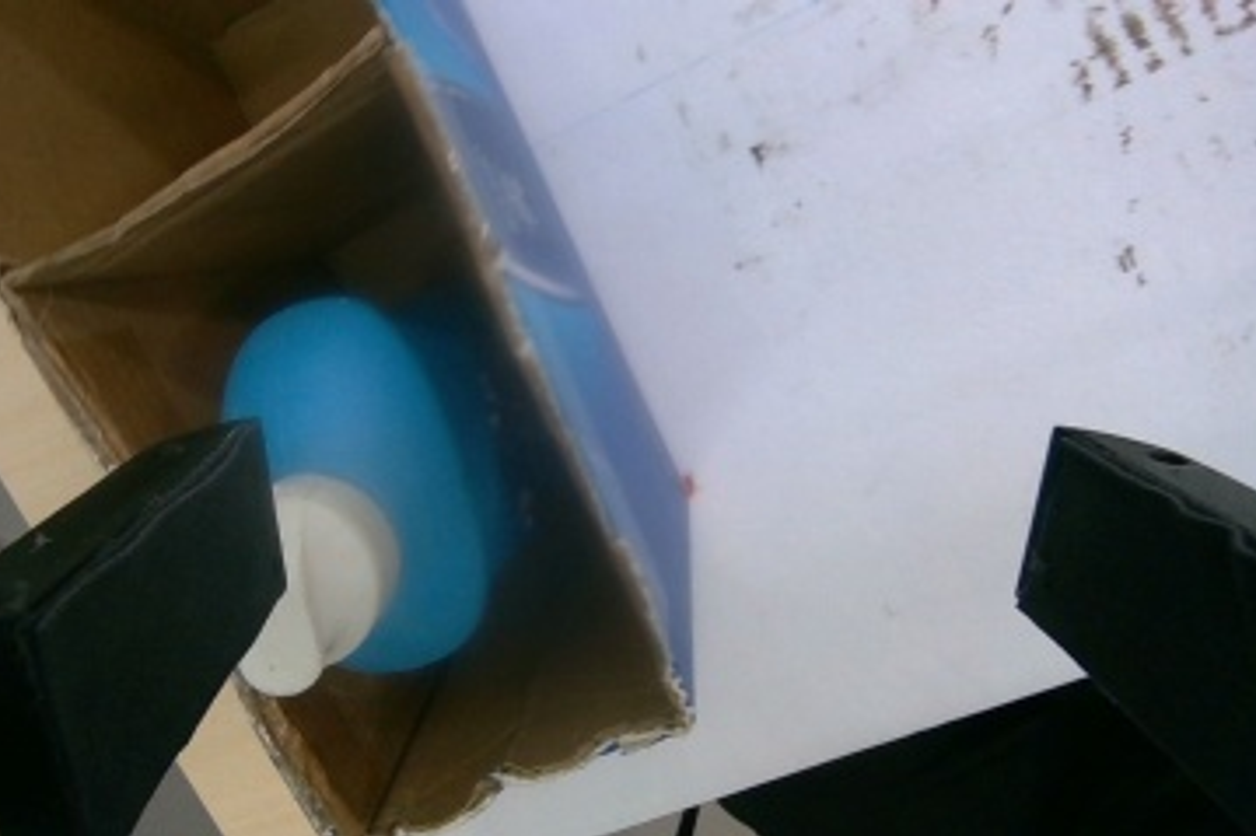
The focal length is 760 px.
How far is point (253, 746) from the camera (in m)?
0.389
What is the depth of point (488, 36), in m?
0.289
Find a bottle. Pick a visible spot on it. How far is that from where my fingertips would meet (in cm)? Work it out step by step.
Where the fingertips would meet: pixel (639, 470), depth: about 11.4 cm
Bottle: pixel (365, 383), depth: about 15.4 cm
Forward = object depth - fingertip depth = 15.4 - 11.4 = 4.0 cm
Right of the fingertips: about -5.2 cm
Down from the fingertips: about -1.5 cm
Total distance = sqrt(forward^2 + right^2 + down^2) = sqrt(4.0^2 + (-5.2)^2 + (-1.5)^2) = 6.7 cm
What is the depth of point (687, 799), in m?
0.354
